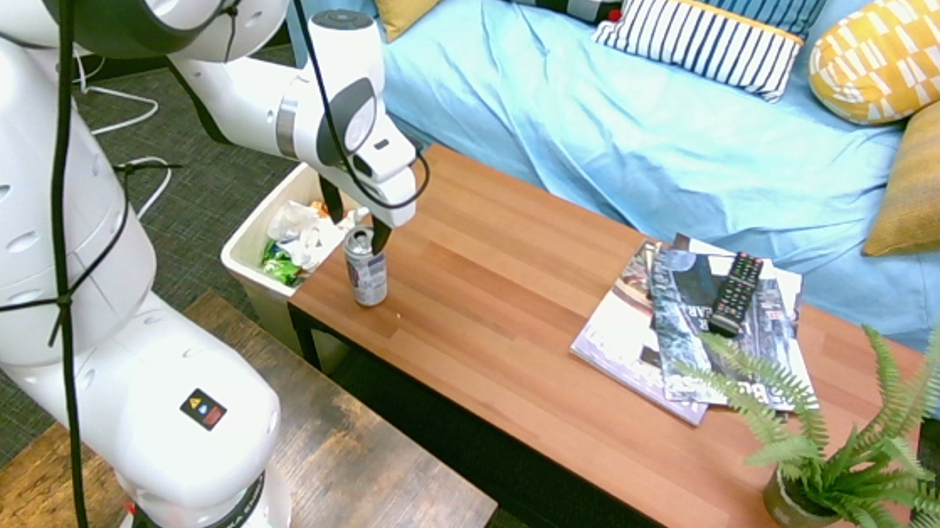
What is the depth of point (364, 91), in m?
0.705
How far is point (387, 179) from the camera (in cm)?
79.9
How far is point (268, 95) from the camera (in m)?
0.684
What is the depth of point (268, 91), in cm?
68.6
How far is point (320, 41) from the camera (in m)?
0.704
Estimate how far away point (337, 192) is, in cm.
94.5
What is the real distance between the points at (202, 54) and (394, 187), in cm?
34.3
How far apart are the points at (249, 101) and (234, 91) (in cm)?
2.0
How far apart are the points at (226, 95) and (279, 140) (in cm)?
7.1
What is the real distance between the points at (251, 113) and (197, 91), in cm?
5.8
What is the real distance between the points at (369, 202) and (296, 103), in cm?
21.8
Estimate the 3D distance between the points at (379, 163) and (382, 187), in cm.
3.2
